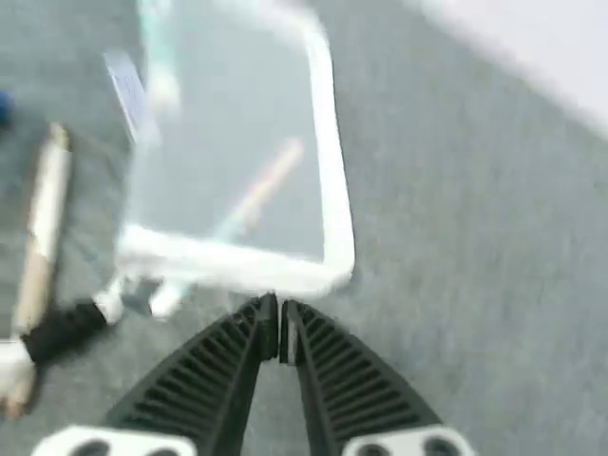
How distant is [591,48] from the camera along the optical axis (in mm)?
421

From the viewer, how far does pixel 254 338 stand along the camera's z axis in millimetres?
114

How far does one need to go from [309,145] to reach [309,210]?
0.168 feet

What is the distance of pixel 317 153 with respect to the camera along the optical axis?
295mm

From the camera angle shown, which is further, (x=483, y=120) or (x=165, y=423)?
(x=483, y=120)

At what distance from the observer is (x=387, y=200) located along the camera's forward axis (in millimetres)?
296

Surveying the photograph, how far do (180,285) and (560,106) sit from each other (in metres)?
0.388

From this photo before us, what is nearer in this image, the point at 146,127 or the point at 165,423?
the point at 165,423

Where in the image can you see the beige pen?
[44,218]

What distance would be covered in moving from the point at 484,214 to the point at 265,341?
0.805 feet

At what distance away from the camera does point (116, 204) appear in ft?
0.774

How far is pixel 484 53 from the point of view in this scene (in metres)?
0.408

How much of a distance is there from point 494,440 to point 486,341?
56 mm

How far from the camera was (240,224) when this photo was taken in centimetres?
25.3

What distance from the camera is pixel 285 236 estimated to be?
0.260 metres

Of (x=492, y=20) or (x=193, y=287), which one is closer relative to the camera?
(x=193, y=287)

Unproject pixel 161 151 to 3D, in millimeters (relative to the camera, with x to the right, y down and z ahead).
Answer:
(-90, -46, 258)

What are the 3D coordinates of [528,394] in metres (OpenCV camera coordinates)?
(0.133, 0.102, 0.264)
